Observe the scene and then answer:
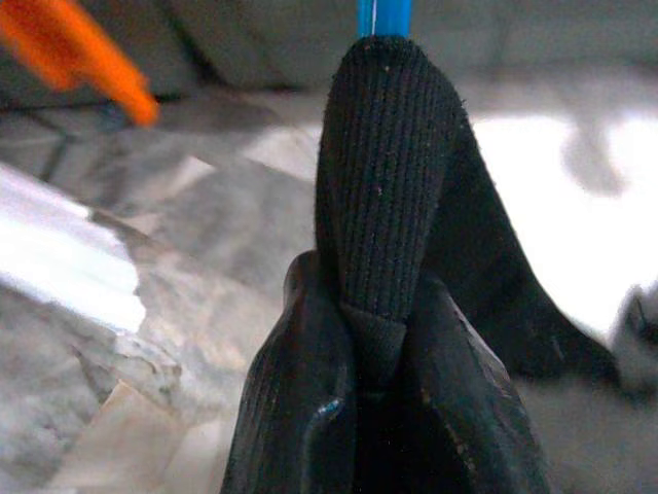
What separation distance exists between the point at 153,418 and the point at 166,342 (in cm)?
14.6

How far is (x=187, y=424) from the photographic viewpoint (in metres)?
0.784

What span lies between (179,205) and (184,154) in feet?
0.500

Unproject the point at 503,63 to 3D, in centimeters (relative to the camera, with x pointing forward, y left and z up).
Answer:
(92.8, -38.1, 41.8)

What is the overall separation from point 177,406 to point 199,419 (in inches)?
2.15

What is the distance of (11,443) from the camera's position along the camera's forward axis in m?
0.809

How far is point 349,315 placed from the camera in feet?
0.212

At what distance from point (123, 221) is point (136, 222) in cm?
3.4

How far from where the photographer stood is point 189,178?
1.019 metres

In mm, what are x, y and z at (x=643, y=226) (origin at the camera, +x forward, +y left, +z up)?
(821, -616, 43)

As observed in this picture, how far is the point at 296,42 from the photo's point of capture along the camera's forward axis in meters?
0.880

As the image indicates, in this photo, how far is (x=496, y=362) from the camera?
0.208 feet

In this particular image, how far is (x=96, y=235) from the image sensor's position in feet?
2.498

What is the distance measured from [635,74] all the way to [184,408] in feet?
3.987

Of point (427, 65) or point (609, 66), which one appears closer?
point (427, 65)

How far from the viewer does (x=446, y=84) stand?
6.7cm

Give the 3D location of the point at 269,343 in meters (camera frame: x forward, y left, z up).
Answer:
(0.066, 0.010, -0.015)

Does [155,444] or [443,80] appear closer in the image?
[443,80]

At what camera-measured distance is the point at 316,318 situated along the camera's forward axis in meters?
0.064

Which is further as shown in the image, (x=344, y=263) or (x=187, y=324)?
(x=187, y=324)

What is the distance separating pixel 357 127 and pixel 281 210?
888 millimetres
